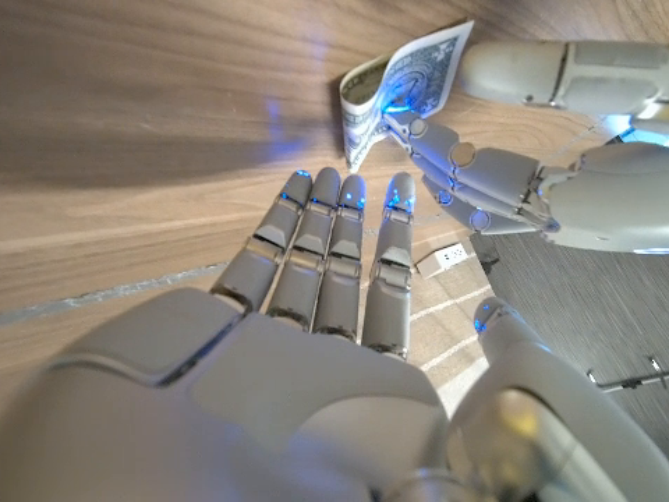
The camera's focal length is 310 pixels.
Which is farther out, the surface at column 194, row 445 or the surface at column 17, row 307?
the surface at column 17, row 307
Give the depth of the surface at column 658, row 208 relative to the camera. A rough figure will do.
about 0.11 m
Give the range difference of the surface at column 402, row 60 relative to the surface at column 637, row 474. A rough figure will do.
about 0.11 m
is the surface at column 659, row 180 behind the surface at column 170, row 342 depth-wise
Write 1 for yes and 0 for no.
1
